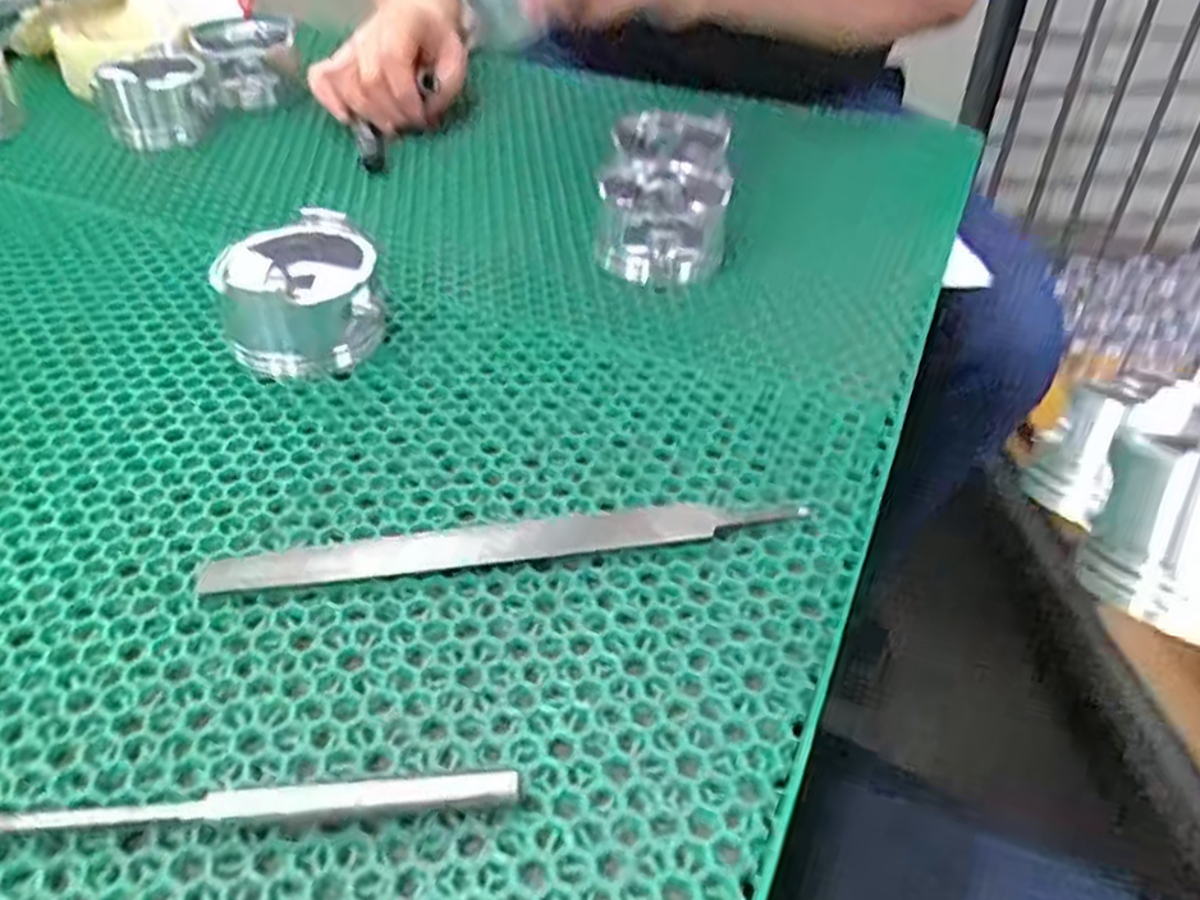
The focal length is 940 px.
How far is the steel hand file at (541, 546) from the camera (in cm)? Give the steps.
Opposite edges: (198, 581), (806, 508)
Actual size ≈ 24.7 cm
Size in the image = √((806 - 198)² + (581 - 508)²) = 612 px
Depth = focal length × actual size / size in the image = 940 × 24.7 / 612 = 37.9 cm
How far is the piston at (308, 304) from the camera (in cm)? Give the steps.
Opposite edges: (215, 298), (383, 298)
Actual size ≈ 8.5 cm
Size in the image = 383 - 215 = 168 px
Depth = focal length × actual size / size in the image = 940 × 8.5 / 168 = 47.6 cm
